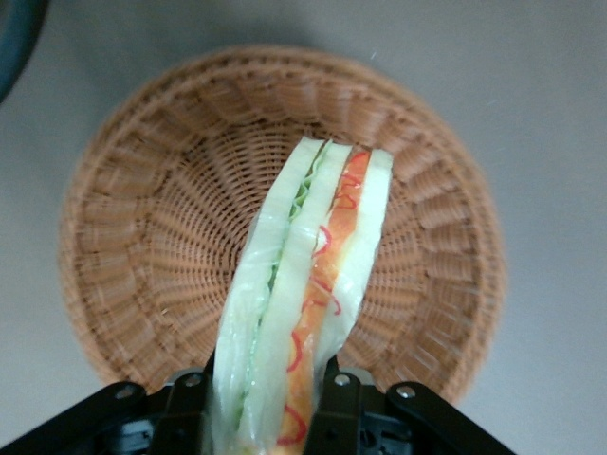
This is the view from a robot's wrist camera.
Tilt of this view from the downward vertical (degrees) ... 12
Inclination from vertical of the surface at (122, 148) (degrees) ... 32
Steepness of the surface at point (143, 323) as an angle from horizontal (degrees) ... 58
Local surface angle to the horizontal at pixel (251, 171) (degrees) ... 6
